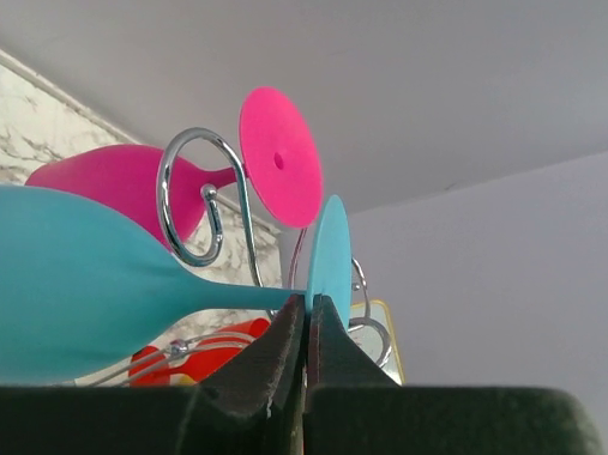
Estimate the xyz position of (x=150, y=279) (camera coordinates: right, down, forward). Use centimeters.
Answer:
(-4.6, 1.6, 14.5)

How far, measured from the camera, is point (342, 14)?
0.504 m

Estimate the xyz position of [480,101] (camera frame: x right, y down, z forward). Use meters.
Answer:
(0.253, -0.181, 0.665)

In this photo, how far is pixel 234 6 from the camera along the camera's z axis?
487 millimetres

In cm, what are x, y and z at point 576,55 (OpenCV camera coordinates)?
(34.3, -21.7, 57.6)

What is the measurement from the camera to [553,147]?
812mm

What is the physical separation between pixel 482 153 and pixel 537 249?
0.711ft

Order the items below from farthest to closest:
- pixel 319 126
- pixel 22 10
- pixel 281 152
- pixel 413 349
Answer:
pixel 413 349 → pixel 319 126 → pixel 22 10 → pixel 281 152

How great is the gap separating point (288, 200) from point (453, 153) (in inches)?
25.24

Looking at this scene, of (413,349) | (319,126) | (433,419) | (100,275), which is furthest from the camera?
(413,349)

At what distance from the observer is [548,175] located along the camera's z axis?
2.895 feet

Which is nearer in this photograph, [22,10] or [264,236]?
[22,10]

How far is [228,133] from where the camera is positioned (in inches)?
27.73

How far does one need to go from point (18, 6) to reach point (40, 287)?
0.461m

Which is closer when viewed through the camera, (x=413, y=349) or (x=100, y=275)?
(x=100, y=275)

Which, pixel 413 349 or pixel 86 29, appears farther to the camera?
pixel 413 349

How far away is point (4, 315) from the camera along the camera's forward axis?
127 mm

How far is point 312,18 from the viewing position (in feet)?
1.661

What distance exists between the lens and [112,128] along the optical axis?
2.142ft

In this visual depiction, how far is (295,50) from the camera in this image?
552 millimetres

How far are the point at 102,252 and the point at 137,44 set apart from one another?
45.7cm

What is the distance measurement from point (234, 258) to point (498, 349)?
20.61 inches

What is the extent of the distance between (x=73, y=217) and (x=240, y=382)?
0.092 meters
